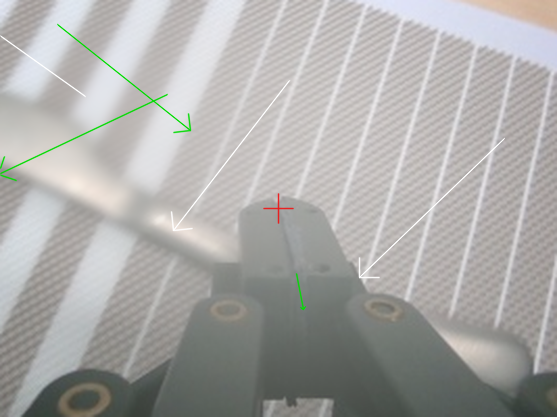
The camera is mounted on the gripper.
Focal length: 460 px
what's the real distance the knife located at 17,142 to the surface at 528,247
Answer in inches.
6.0 inches
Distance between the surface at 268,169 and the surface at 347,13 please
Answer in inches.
2.4 inches
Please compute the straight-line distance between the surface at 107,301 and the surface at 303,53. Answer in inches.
3.8 inches
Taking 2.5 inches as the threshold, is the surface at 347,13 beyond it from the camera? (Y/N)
Y
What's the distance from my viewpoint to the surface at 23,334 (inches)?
4.4 inches
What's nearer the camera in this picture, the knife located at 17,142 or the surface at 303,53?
The knife located at 17,142
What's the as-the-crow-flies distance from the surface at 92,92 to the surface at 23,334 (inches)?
2.8 inches
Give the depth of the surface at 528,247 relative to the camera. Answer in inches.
5.5 inches
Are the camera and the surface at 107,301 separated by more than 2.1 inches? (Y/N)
Y
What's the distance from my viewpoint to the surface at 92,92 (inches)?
5.2 inches
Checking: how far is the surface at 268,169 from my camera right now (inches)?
5.3 inches
